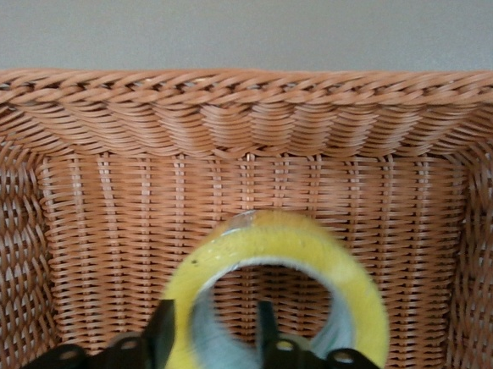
1. What planar nudge makes the fingers point straight at the tape at pixel (284,242), in inches? A rough figure will do. Positive means right and down.
1, -2
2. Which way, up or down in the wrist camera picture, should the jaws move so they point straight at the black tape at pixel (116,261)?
no black tape visible
